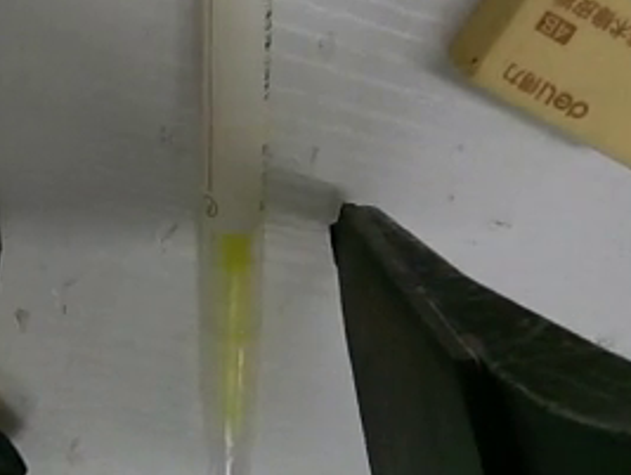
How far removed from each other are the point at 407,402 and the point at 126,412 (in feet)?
0.280

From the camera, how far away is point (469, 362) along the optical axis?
86 millimetres

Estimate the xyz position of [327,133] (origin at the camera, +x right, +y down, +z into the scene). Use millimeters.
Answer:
(2, -17, 148)

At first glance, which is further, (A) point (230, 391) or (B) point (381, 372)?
(A) point (230, 391)

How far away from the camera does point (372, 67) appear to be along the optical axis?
143mm

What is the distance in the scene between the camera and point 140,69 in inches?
5.39

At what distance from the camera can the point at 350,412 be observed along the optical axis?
179 millimetres

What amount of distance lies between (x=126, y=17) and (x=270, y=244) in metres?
0.047

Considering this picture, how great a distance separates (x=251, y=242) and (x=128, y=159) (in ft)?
0.079

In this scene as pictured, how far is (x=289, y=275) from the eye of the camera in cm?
16.1

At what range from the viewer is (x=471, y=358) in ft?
0.286

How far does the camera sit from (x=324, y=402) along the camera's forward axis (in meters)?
0.177

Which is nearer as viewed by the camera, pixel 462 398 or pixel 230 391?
pixel 462 398

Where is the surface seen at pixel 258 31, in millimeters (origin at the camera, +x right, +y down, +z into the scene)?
(-8, -31, 136)

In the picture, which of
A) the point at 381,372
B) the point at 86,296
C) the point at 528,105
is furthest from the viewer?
the point at 86,296

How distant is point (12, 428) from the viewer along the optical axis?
0.559 ft

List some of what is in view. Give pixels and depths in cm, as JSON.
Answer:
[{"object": "pale yellow pen", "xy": [237, 83], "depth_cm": 14.0}, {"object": "tan eraser", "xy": [589, 50], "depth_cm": 13.4}]
